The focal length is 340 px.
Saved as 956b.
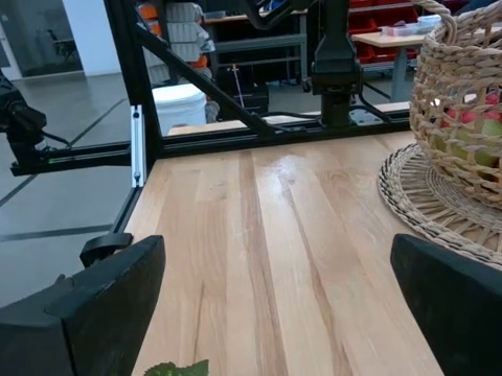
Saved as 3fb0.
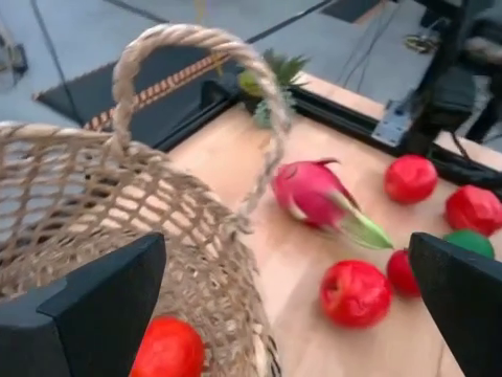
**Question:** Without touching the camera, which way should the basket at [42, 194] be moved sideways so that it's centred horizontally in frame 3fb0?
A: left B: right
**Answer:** B

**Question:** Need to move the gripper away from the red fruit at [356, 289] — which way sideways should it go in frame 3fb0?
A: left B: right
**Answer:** A

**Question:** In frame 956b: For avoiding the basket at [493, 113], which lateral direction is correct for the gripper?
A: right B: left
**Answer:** B

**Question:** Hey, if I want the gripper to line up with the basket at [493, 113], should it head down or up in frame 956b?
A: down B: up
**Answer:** B

